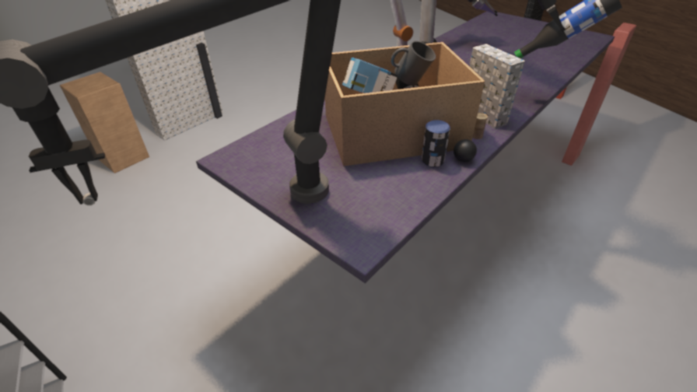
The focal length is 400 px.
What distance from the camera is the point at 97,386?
151.0 cm

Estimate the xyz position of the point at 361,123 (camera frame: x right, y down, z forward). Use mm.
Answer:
(35, -199, 1104)

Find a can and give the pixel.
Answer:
(435, 143)

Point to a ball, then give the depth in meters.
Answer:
(464, 150), 1.147 meters

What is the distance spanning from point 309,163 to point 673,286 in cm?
183.2

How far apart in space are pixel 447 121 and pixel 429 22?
0.484 metres

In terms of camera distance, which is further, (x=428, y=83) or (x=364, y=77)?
(x=428, y=83)

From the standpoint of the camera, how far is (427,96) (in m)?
1.093

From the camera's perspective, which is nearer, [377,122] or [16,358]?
[377,122]

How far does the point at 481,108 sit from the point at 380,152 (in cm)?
42.4

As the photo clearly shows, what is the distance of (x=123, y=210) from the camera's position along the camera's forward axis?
225.1cm

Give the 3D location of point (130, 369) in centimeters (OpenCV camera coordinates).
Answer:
(-84.4, 66.9, 156.1)

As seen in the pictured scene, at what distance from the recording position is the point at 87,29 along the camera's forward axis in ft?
2.127

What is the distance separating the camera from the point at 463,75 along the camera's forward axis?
3.955 feet

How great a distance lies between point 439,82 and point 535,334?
3.574 ft

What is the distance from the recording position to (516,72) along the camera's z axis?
121.9 centimetres

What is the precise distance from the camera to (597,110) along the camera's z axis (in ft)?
7.564

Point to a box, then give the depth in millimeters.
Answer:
(497, 82), 1254 millimeters

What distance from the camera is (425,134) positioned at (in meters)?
1.128

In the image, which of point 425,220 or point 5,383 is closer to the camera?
point 425,220

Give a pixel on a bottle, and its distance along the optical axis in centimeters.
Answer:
(571, 24), 122.1 centimeters
